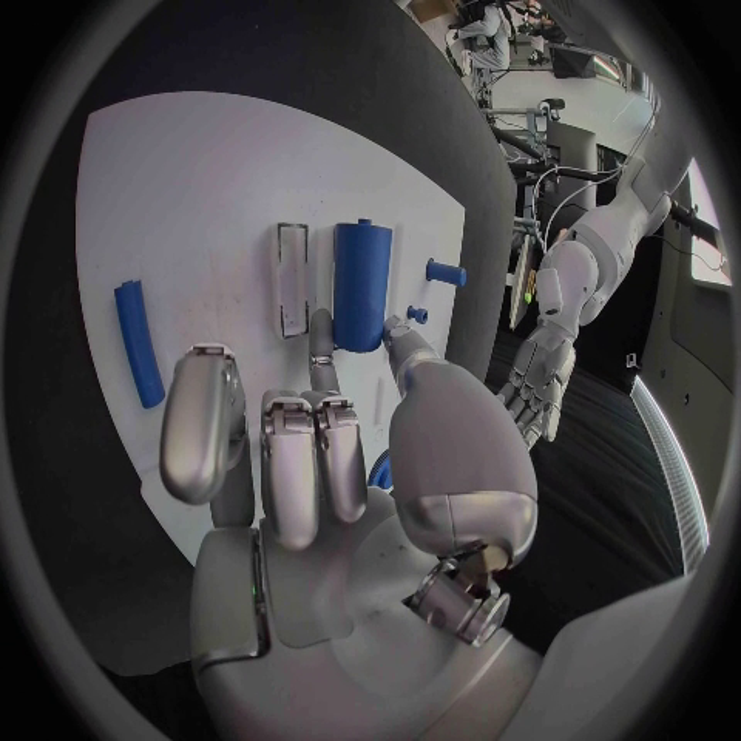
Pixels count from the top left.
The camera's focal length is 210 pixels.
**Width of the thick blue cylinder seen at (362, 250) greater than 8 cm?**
No.

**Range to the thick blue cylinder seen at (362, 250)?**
10.6 cm.

